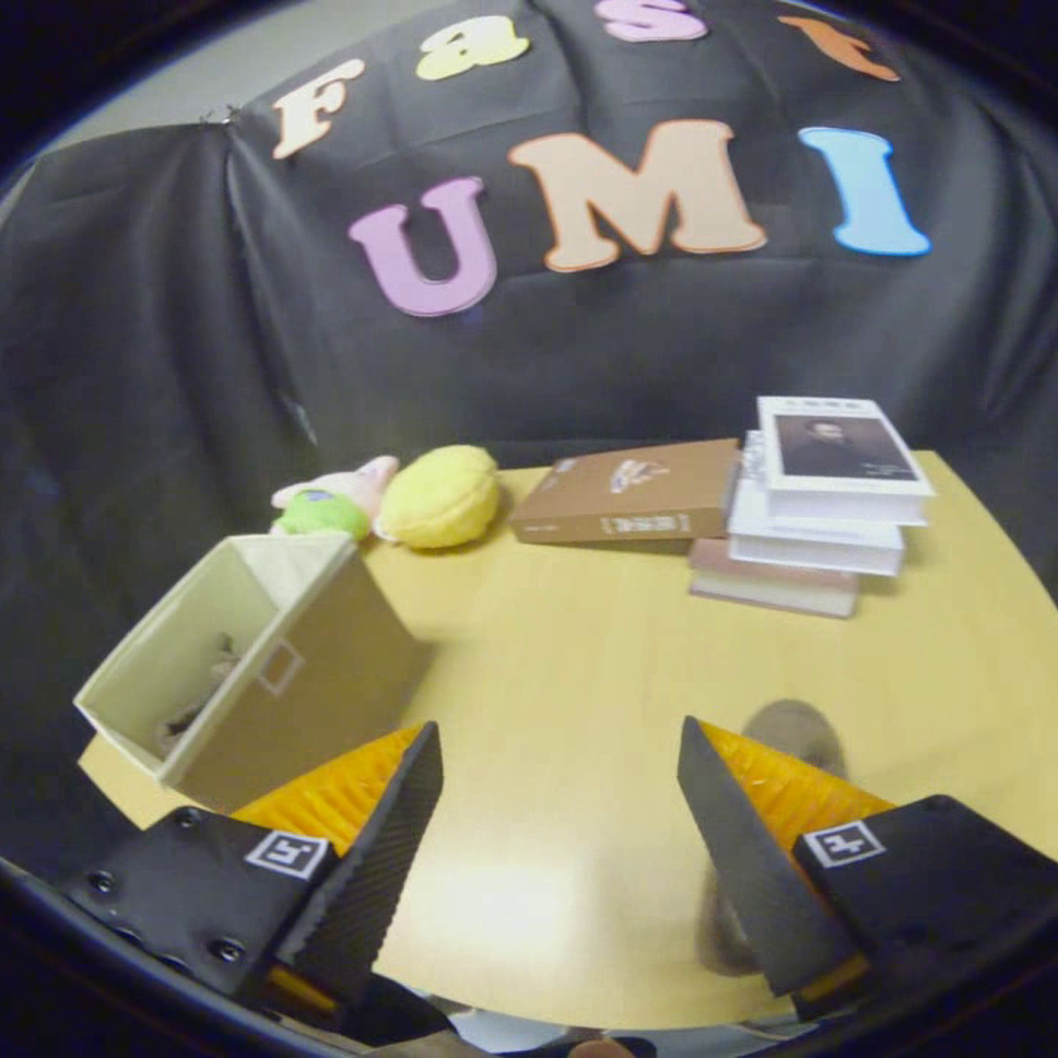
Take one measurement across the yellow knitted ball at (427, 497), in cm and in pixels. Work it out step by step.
Real span: about 15.3 cm
Edges: (384, 497), (498, 497)
Apparent span = 498 - 384 = 114 px
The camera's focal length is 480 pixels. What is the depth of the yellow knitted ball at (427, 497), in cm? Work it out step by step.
Distance from the camera = focal length * real span / apparent span = 480 * 15.3 / 114 = 64.4 cm
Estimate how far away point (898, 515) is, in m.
0.374
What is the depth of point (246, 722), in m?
0.253
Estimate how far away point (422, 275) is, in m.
0.758
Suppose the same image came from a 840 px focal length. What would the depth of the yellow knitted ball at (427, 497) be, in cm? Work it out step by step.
Distance from the camera = focal length * real span / apparent span = 840 * 15.3 / 114 = 112.7 cm
